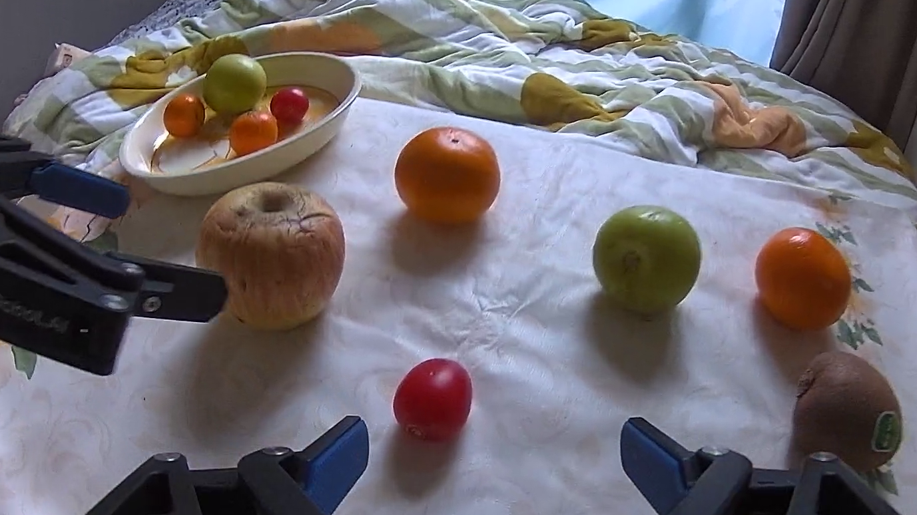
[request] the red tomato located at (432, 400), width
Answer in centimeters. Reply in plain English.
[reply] The red tomato located at (432, 400) measures 2.8 cm across.
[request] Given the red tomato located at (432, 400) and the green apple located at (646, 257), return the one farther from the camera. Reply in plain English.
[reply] As for the red tomato located at (432, 400) and the green apple located at (646, 257), the farther away is the green apple.
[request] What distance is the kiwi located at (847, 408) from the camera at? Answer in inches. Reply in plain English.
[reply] The camera sees the kiwi located at (847, 408) at a depth of 6.4 in.
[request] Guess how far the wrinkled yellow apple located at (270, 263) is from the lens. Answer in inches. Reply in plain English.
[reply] The wrinkled yellow apple located at (270, 263) appears at a camera distance of 7.2 in.
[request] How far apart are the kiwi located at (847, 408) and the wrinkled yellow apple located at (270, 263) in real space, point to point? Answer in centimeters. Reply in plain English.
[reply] Measured in 3D, the distance from the kiwi located at (847, 408) to the wrinkled yellow apple located at (270, 263) is 24.2 cm.
